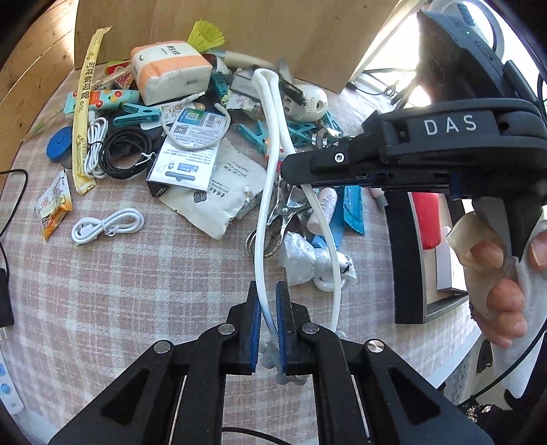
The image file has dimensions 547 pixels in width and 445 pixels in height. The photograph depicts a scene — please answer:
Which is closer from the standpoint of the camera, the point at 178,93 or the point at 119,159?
the point at 119,159

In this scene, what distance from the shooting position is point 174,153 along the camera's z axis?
0.166m

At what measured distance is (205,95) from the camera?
21.5 centimetres

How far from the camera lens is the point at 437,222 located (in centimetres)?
25.9

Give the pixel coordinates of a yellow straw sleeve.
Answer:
(84, 106)

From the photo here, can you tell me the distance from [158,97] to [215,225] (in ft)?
0.530

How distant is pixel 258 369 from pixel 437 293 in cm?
32.6

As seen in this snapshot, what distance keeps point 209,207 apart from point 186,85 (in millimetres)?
153

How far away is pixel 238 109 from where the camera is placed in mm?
205

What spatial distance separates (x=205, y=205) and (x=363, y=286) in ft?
0.624

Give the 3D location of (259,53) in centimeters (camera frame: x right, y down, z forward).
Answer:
(-1.7, -28.7, 24.8)

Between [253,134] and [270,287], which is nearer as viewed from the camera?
[270,287]

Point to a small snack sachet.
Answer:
(53, 209)

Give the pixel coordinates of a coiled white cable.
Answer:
(107,226)

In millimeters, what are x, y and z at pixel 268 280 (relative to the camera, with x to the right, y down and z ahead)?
(-2, 43, 185)

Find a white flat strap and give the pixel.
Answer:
(264,192)

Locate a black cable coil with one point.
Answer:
[124,153]

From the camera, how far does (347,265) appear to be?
0.184 meters

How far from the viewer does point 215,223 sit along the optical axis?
0.544ft

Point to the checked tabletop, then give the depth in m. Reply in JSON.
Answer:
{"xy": [119, 291], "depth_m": 0.136}

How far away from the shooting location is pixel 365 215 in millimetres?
252

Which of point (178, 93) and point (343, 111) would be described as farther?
point (343, 111)

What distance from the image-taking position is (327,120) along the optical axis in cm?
25.9
